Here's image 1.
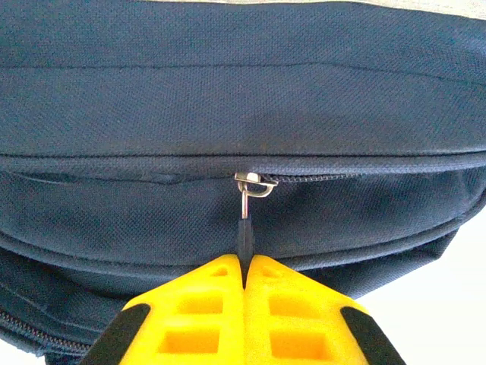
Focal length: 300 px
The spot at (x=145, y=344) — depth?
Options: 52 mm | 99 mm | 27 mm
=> 52 mm
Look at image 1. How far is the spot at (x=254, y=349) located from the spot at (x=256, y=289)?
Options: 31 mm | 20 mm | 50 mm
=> 20 mm
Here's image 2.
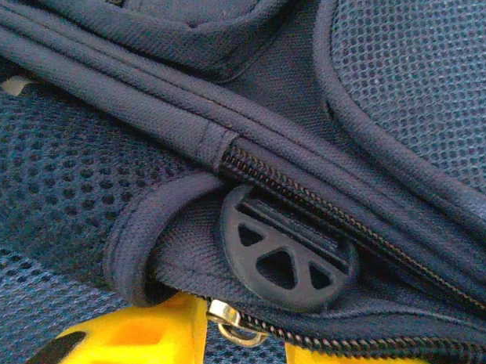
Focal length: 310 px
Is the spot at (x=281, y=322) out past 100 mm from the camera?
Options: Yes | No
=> No
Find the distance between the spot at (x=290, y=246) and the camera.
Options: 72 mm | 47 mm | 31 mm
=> 72 mm
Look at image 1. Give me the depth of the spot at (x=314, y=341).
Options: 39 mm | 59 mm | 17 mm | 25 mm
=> 59 mm
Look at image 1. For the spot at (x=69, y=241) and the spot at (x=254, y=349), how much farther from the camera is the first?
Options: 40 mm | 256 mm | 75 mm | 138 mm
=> 75 mm
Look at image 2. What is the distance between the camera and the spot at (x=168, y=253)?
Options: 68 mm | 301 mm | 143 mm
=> 68 mm
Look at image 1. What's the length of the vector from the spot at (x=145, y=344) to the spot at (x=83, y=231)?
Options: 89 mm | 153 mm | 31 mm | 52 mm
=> 89 mm
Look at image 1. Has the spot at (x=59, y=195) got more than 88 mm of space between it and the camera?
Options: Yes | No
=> Yes
